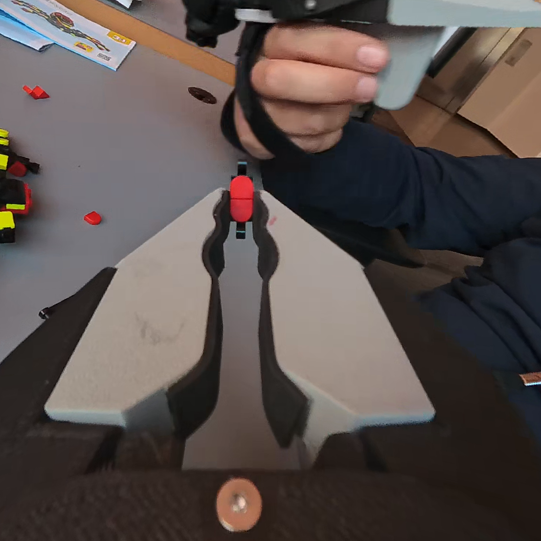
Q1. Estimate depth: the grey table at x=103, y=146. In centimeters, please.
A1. About 27.8 centimeters.

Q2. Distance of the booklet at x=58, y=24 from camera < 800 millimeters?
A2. Yes

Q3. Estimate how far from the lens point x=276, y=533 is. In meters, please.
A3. The depth is 0.051 meters.

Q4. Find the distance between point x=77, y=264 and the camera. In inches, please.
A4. About 7.9 inches from the camera.

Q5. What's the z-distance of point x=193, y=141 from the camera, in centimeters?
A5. Estimated at 34.7 centimeters.

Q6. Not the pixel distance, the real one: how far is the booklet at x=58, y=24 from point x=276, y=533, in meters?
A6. 0.483 meters

